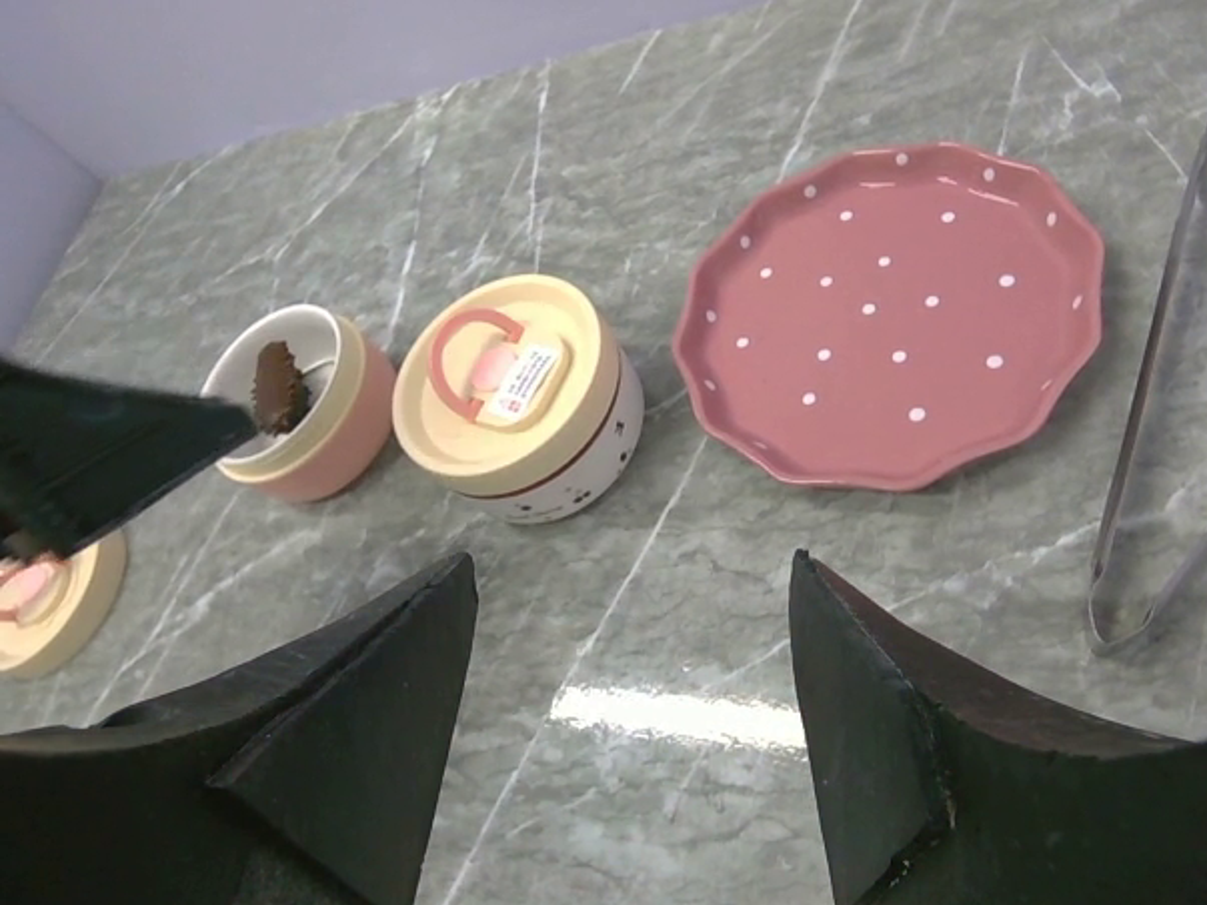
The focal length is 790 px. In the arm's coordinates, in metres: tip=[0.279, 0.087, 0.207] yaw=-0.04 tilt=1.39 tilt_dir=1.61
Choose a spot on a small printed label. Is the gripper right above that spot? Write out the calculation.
Small printed label: pixel (535, 361)
Going straight down, the gripper lands at: (842, 745)
Offset right in the image ≈ -0.114 m
Offset up in the image ≈ 0.171 m
Image right, in the arm's axes = (cos(yaw), sin(yaw)) = (cos(-0.04), sin(-0.04)) = (0.999, -0.040)
Image up, in the arm's axes = (-sin(yaw), cos(yaw)) = (0.040, 0.999)
Move = offset right * image right + offset up * image up = -0.114 * (0.999, -0.040) + 0.171 * (0.040, 0.999) = (-0.107, 0.175) m
Target = tip + move = (0.279, 0.087) + (-0.107, 0.175) = (0.172, 0.262) m
Distance to move = sqrt((-0.107)^2 + 0.175^2) = 0.205 m
Lined up (within 0.02 m)? 0.205 >= 0.02, so no
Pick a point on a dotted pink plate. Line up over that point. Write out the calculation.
Dotted pink plate: pixel (891, 319)
Going straight down, the gripper lands at: (842, 745)
Offset right in the image ≈ 0.045 m
Offset up in the image ≈ 0.191 m
Image right, in the arm's axes = (cos(yaw), sin(yaw)) = (cos(-0.04), sin(-0.04)) = (0.999, -0.040)
Image up, in the arm's axes = (-sin(yaw), cos(yaw)) = (0.040, 0.999)
Move = offset right * image right + offset up * image up = 0.045 * (0.999, -0.040) + 0.191 * (0.040, 0.999) = (0.053, 0.189) m
Target = tip + move = (0.279, 0.087) + (0.053, 0.189) = (0.332, 0.276) m
Distance to move = sqrt(0.053^2 + 0.189^2) = 0.196 m
Lined up already (within 0.02 m)? 0.196 >= 0.02, so no
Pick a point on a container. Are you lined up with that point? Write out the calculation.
Container: pixel (517, 405)
Going straight down, the gripper lands at: (842, 745)
Offset right in the image ≈ -0.121 m
Offset up in the image ≈ 0.147 m
Image right, in the arm's axes = (cos(yaw), sin(yaw)) = (cos(-0.04), sin(-0.04)) = (0.999, -0.040)
Image up, in the arm's axes = (-sin(yaw), cos(yaw)) = (0.040, 0.999)
Move = offset right * image right + offset up * image up = -0.121 * (0.999, -0.040) + 0.147 * (0.040, 0.999) = (-0.115, 0.152) m
Target = tip + move = (0.279, 0.087) + (-0.115, 0.152) = (0.164, 0.239) m
Distance to move = sqrt((-0.115)^2 + 0.152^2) = 0.191 m
Lined up (within 0.02 m)? 0.191 >= 0.02, so no
